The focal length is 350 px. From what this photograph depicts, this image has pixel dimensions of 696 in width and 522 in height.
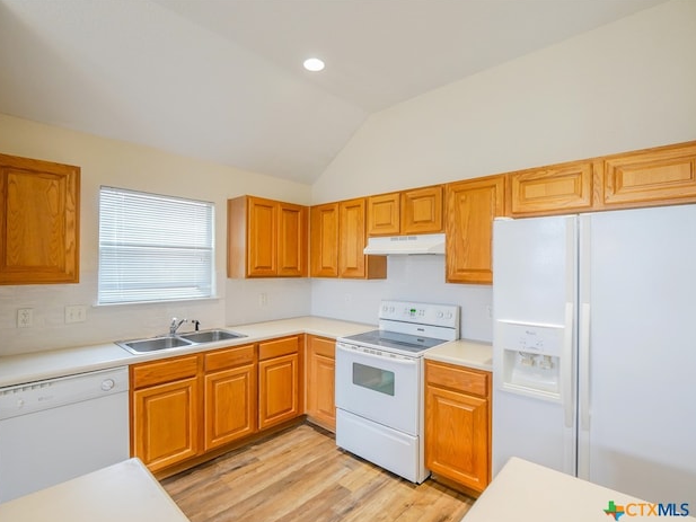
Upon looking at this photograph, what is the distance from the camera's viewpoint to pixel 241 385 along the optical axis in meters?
2.87

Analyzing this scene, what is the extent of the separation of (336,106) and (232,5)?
4.40ft

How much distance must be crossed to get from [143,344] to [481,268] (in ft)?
8.69

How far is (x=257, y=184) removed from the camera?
375 cm

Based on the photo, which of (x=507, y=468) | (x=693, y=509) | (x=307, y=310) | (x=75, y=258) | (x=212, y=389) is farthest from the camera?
(x=307, y=310)

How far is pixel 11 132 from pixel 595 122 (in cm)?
381

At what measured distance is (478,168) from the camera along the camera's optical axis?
2879 millimetres

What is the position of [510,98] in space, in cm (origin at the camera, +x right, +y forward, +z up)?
(122, 269, 122)

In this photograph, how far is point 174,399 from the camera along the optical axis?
2484 mm

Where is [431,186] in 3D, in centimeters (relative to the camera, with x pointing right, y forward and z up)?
(66, 281, 59)

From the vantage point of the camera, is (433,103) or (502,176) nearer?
(502,176)

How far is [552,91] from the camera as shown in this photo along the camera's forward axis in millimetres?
2493

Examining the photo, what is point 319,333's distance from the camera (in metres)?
3.19

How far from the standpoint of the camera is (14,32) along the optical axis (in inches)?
76.5

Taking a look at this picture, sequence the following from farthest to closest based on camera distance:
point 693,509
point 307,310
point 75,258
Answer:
point 307,310 > point 75,258 > point 693,509

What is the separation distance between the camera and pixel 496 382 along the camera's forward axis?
6.81 feet

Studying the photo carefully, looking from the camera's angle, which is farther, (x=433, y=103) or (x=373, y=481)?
(x=433, y=103)

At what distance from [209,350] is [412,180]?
225 cm

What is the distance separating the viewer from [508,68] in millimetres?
2677

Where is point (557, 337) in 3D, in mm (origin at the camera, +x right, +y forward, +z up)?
(1091, 1851, -400)

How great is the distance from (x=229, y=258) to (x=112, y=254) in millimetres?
970

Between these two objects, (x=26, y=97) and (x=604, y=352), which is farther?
(x=26, y=97)

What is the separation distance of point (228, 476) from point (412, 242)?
7.29 ft
